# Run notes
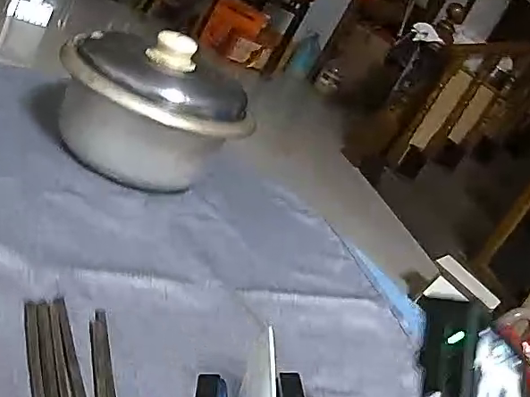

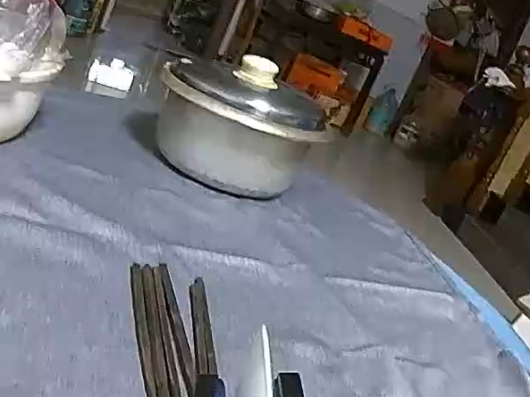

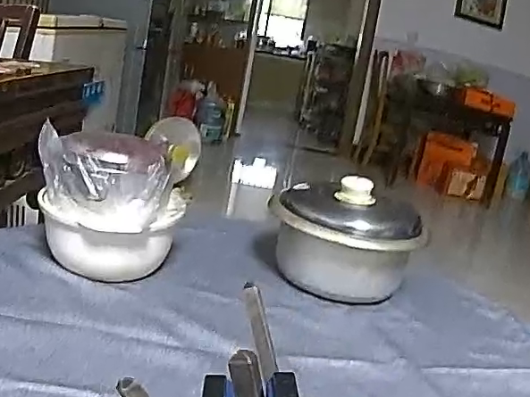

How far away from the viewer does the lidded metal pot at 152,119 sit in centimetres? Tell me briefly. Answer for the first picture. The camera is separated from the lidded metal pot at 152,119 by 48.6 centimeters.
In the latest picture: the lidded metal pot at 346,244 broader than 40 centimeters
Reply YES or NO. NO
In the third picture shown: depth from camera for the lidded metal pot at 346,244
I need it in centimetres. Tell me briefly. Measured from the camera, the lidded metal pot at 346,244 is 63.8 centimeters away.
